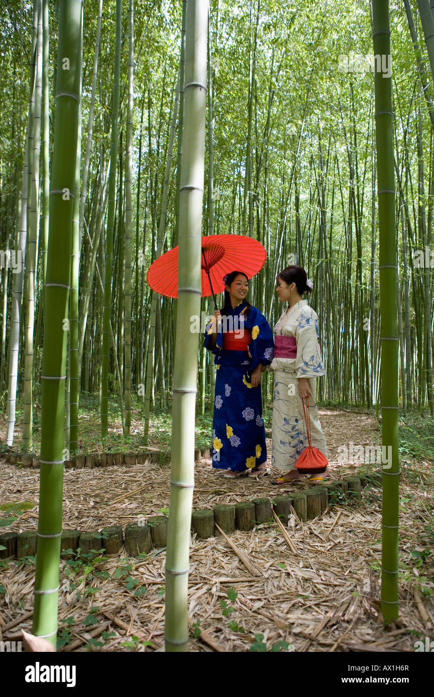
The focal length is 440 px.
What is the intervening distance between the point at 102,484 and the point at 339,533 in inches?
49.8

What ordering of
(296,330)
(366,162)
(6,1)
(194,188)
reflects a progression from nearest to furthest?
(194,188)
(296,330)
(6,1)
(366,162)

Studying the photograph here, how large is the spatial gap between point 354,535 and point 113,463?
1.60 meters

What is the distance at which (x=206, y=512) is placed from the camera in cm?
172

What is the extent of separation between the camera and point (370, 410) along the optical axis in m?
5.57

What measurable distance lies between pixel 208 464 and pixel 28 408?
1.21 meters

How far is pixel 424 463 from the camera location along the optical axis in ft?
8.92

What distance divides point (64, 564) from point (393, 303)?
1.31m

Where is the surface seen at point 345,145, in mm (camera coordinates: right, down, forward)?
(1560, -2475, 5305)

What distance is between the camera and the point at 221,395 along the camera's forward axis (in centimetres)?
254

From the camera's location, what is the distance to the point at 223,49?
15.3 ft

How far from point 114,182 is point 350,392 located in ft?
16.4

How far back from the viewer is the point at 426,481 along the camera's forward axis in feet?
7.69

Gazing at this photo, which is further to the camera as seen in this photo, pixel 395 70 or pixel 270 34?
pixel 270 34

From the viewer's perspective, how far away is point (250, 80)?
14.2 ft

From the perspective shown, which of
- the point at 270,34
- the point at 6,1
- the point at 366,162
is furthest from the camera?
the point at 366,162

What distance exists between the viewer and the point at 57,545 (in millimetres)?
918

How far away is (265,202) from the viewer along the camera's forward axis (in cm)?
510

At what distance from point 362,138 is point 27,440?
17.0 feet

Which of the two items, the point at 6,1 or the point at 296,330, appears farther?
the point at 6,1

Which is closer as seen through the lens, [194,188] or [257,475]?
[194,188]

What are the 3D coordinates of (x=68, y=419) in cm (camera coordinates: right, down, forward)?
(-92, 44, 271)

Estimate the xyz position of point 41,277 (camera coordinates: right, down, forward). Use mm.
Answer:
(-2486, -1011, 6164)
